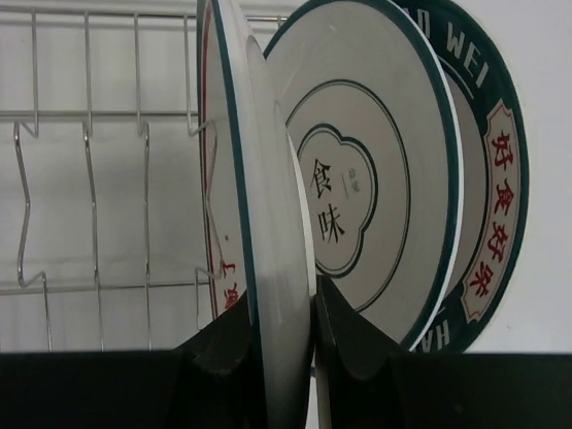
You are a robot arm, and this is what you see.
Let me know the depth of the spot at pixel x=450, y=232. 0.130 meters
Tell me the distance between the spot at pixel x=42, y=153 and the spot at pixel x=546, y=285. 0.389 meters
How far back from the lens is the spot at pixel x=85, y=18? 0.274 meters
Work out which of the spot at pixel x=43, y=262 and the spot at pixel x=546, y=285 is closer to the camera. the spot at pixel x=43, y=262
